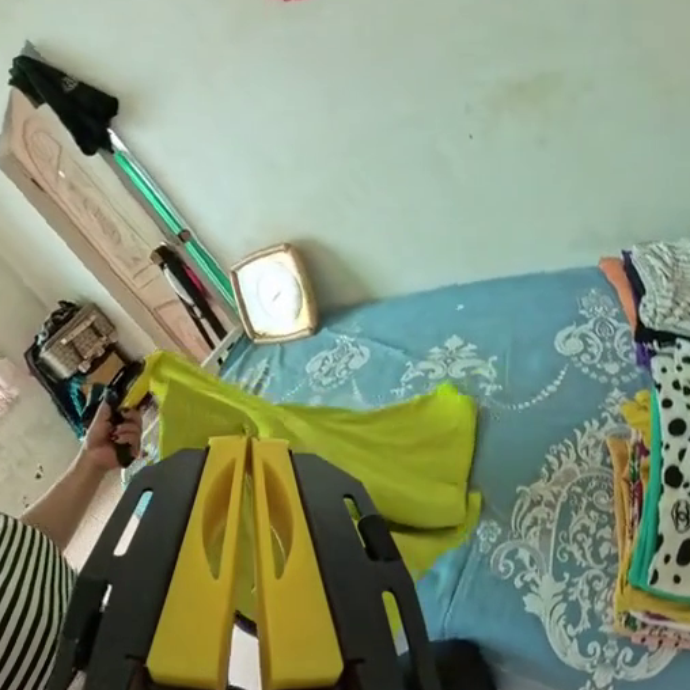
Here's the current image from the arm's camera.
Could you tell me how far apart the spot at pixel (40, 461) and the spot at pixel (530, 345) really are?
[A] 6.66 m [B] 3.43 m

B

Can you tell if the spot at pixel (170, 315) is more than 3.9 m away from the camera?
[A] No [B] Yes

A

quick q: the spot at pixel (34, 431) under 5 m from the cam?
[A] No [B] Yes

B

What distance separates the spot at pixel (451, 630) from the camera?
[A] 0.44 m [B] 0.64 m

A

